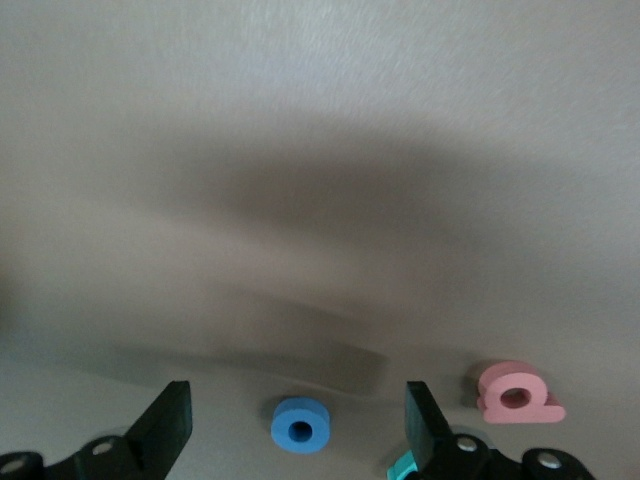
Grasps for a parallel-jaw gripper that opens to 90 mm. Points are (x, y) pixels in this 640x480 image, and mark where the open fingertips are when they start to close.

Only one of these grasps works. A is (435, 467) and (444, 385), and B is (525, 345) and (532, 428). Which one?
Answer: B

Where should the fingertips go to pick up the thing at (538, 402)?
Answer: [[511, 431], [530, 341]]

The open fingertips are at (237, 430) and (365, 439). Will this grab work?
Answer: Yes

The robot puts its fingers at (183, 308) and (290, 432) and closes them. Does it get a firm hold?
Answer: No

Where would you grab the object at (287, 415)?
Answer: [[248, 416], [353, 429]]

